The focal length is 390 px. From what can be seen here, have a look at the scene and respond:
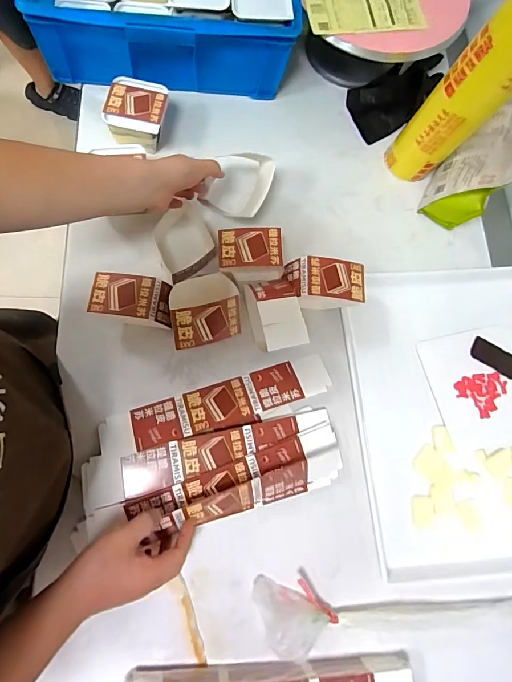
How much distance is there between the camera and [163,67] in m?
0.602

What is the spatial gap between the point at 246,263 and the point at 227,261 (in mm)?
27

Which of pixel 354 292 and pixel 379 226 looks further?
pixel 379 226

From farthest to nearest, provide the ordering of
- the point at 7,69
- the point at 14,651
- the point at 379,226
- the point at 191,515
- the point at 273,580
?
the point at 7,69
the point at 379,226
the point at 273,580
the point at 191,515
the point at 14,651

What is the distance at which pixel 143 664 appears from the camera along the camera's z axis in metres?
0.559

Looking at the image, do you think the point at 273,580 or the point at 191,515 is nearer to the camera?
the point at 191,515

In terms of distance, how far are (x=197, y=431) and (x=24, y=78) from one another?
1.689 m

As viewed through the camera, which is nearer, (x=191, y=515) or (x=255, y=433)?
(x=191, y=515)

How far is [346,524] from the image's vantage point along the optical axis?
2.042 ft

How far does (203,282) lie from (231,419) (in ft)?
0.668

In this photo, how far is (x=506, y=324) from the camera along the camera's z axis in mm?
688

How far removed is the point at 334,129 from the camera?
0.704 meters

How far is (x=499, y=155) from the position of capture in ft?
1.973

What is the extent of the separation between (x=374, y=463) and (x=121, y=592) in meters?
0.372

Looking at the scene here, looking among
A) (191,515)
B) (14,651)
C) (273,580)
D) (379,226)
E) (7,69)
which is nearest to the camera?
(14,651)

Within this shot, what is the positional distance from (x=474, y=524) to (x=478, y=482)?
0.057 meters

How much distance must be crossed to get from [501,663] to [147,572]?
0.500 metres

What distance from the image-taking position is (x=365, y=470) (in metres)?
0.635

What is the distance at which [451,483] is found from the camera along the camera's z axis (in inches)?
25.42

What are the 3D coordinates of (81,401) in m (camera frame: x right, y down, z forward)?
(-0.259, 0.083, 0.571)

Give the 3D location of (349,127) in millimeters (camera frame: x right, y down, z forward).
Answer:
(174, -409, 710)

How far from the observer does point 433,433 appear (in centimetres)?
65.0

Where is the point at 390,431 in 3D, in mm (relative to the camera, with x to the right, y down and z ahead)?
(193, 124, 642)
